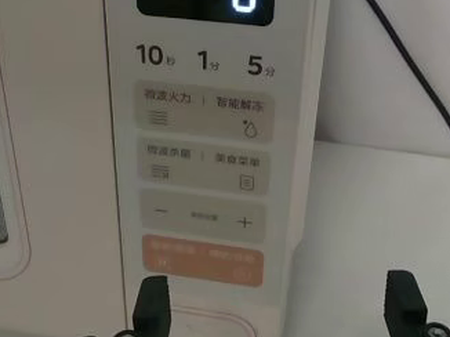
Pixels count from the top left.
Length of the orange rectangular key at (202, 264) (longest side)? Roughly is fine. 6 centimetres
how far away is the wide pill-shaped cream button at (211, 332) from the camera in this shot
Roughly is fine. 29 centimetres
